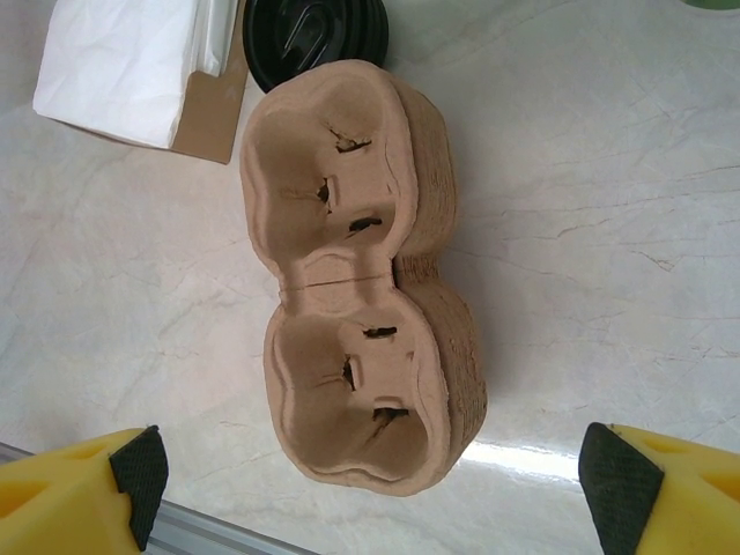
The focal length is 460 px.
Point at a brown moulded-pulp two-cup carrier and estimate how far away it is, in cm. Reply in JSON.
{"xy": [376, 386], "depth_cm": 26.3}
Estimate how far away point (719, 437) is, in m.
0.228
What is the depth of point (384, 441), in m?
0.237
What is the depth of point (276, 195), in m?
0.252
